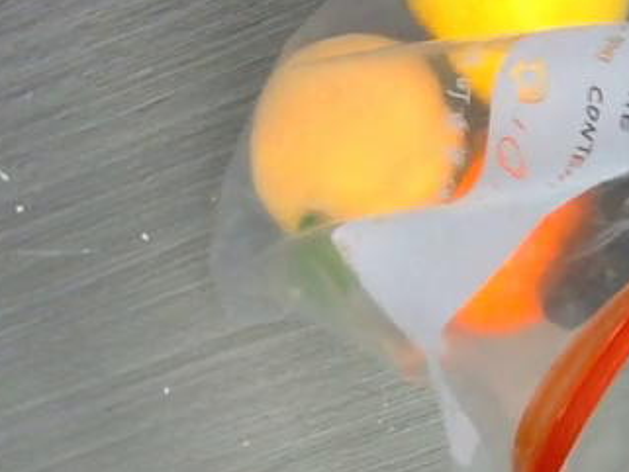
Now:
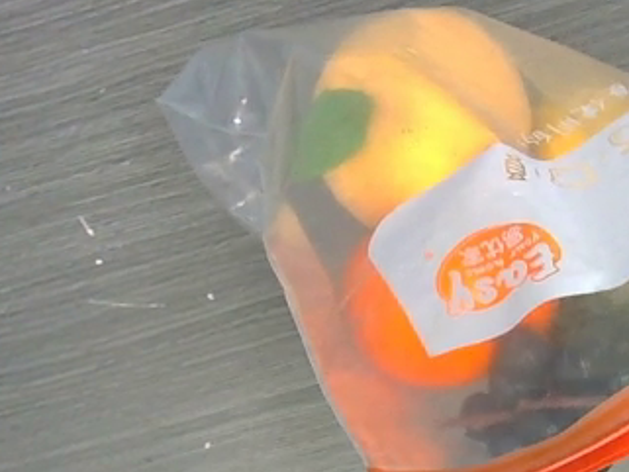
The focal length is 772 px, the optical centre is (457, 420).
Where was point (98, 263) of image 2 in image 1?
[20, 210]
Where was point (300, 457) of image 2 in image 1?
[262, 394]
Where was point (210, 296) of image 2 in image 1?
[145, 237]
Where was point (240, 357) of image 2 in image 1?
[186, 298]
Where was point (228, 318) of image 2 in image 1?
[167, 258]
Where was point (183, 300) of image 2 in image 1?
[117, 243]
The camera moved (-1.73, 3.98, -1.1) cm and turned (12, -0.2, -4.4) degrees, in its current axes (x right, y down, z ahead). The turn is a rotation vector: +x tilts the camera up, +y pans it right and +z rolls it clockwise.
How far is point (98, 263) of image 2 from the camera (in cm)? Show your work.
Same point in image 1: (20, 210)
Lens distortion: small
Corrected for the turn = (20, 210) rotated by (-12, 0.2, 4.4) degrees = (51, 346)
Disparity in y = 346 − 263 = 83 px
Pixels from centre = 346 − 420 = -74 px
Depth = (focal length × move down − pixels from centre × move ahead) ÷ disparity = (772 × 3.98 − (-74) × (-1.1)) ÷ 83 = (3072.56 − 81.4) ÷ 83 = 2991.16 ÷ 83 = 36.0 cm
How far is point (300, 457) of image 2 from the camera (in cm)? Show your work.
Same point in image 1: (262, 394)
Lens distortion: small
Corrected for the turn = (262, 394) rotated by (-12, 0.2, 4.4) degrees = (259, 542)
Disparity in y = 542 − 457 = 85 px
Pixels from centre = 542 − 420 = 122 px
Depth = (focal length × move down − pixels from centre × move ahead) ÷ disparity = (772 × 3.98 − 122 × (-1.1)) ÷ 85 = (3072.56 − (-134.2)) ÷ 85 = 3206.76 ÷ 85 = 37.7 cm
